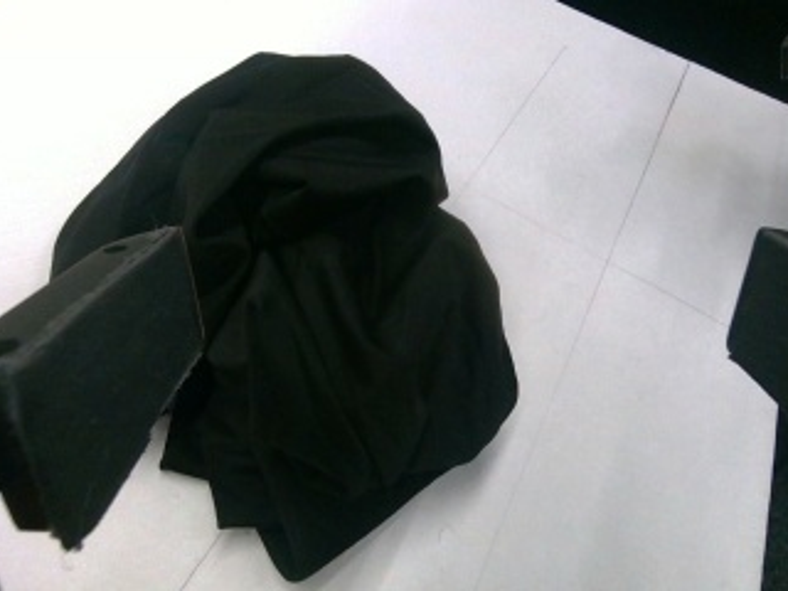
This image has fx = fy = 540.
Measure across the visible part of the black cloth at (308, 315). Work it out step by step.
Actual size: about 19.7 cm
Edge pixels: (170, 108), (423, 487)
Apparent size = sqrt((423 - 170)^2 + (487 - 108)^2) = 456 px
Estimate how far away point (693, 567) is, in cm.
22.1
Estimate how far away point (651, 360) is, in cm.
27.4
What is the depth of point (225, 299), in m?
0.181
